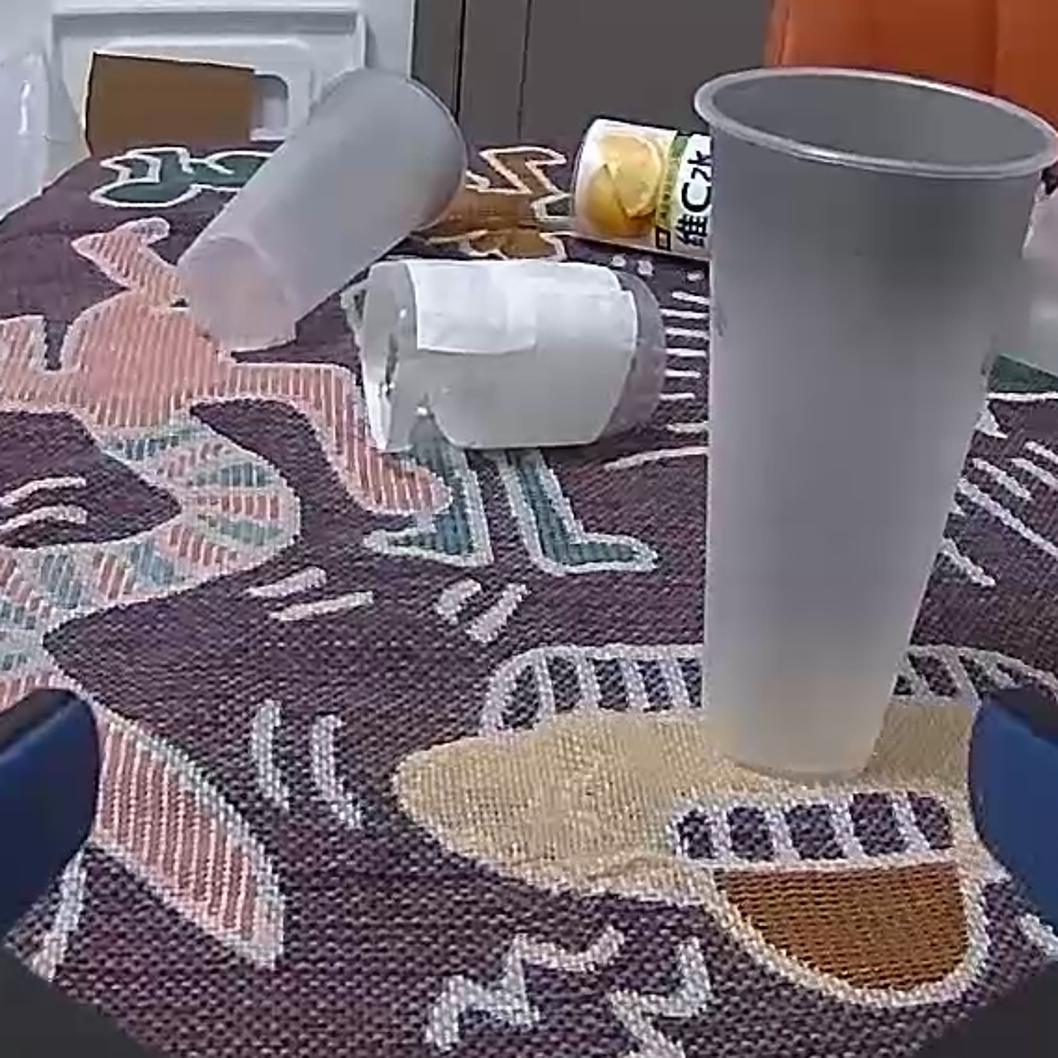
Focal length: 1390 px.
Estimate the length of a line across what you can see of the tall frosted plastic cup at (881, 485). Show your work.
Real span ≈ 16.0 cm
Edges: (877, 74), (884, 711)
Apparent span = √((884 − 877)² + (711 − 74)²) = 637 px
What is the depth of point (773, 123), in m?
0.321
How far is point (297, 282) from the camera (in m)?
0.543
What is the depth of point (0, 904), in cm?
10.7
